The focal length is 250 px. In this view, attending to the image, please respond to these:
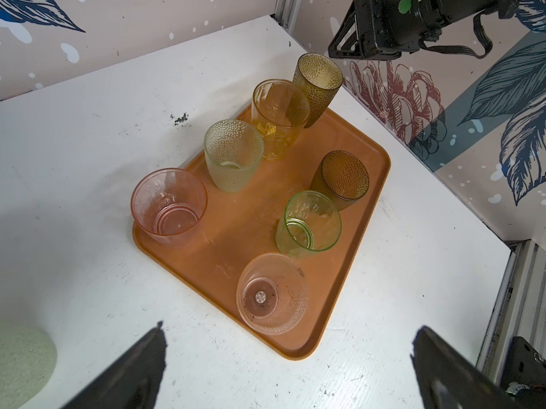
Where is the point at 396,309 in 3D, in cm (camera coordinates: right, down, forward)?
(18.4, 14.4, 37.1)

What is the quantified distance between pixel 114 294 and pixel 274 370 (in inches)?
7.87

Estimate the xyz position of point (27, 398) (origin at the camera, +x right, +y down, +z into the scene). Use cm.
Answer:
(-20.9, 15.4, 23.8)

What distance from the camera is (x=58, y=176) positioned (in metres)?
0.338

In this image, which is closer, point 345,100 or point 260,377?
point 260,377

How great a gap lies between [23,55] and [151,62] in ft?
0.519

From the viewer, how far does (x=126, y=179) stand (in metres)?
0.356

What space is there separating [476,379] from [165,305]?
30.8 centimetres

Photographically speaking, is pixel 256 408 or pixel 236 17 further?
pixel 236 17

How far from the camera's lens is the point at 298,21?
2.017 feet

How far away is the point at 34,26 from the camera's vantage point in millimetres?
343

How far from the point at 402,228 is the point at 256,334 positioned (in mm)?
292

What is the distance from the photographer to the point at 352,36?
0.338 m

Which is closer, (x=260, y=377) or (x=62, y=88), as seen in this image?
(x=260, y=377)

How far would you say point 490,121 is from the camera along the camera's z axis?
430 millimetres

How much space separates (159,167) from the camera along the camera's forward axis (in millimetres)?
373

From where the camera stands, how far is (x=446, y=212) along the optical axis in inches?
18.45

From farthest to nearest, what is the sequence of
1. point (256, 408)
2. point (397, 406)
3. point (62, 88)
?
point (62, 88) > point (397, 406) > point (256, 408)

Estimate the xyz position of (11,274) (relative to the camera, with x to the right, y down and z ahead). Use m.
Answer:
(-0.275, 0.069, 0.290)

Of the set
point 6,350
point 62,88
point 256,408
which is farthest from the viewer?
point 62,88

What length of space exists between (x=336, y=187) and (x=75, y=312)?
323 millimetres

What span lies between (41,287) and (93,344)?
0.267 ft

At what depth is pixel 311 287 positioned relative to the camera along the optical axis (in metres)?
0.352
